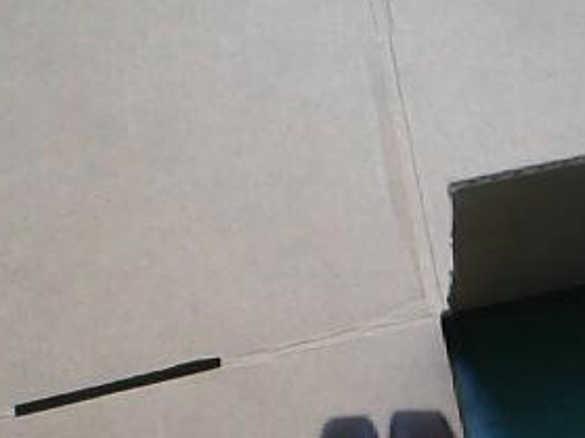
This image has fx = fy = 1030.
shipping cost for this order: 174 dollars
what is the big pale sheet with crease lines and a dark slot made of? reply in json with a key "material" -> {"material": "cardboard"}
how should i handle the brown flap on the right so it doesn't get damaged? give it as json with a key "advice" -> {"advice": "push it gently along its crease and don't pinch or crush the edge"}
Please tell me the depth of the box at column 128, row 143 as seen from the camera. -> 13.3 inches
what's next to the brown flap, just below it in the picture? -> a dark green surface is just below the brown flap.
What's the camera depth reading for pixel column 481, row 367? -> 10.8 inches
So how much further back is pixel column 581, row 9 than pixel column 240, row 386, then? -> 1.9 inches
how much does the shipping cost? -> 174 dollars
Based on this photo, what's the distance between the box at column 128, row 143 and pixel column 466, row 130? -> 4.3 inches
